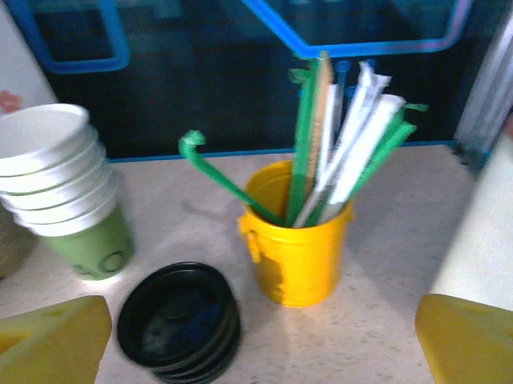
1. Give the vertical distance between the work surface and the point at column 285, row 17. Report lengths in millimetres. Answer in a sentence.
It's 197 mm up.
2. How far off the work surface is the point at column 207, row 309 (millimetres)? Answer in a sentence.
Its height is 60 mm.
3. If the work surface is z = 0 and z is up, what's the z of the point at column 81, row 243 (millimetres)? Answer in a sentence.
Its height is 75 mm.
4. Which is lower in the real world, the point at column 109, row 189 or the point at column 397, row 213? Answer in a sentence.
The point at column 397, row 213 is lower.
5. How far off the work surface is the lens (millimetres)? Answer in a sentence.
The camera is at 289 mm.
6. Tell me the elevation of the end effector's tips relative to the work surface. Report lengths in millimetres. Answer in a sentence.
The drop is 203 mm.
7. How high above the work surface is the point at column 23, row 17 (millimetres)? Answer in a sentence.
It's 219 mm up.
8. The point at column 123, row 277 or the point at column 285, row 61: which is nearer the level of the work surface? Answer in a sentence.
The point at column 123, row 277 is lower.
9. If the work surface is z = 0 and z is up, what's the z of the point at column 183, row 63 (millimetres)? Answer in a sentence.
It's 145 mm up.
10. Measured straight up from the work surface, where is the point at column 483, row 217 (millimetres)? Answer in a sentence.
It's 150 mm up.
